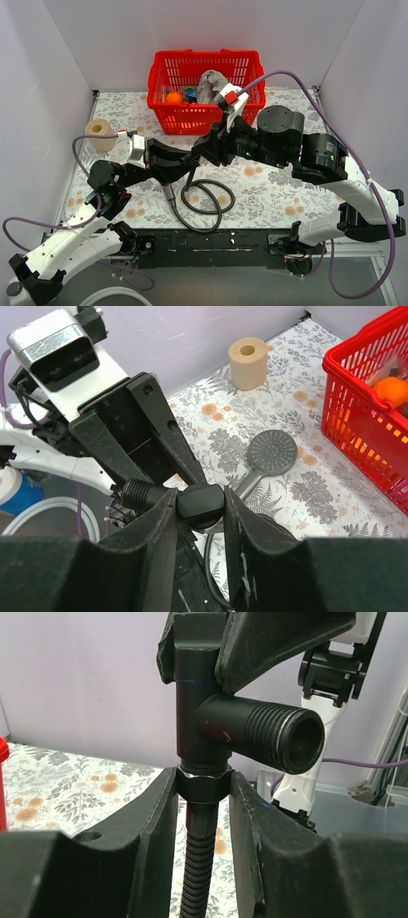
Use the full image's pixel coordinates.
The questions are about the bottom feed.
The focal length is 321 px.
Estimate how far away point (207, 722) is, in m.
0.118
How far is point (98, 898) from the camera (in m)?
0.051
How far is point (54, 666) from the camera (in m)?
0.822
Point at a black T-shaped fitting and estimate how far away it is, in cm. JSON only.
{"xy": [226, 718], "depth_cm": 10.8}
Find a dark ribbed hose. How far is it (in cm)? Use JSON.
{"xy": [194, 882], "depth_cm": 15.2}
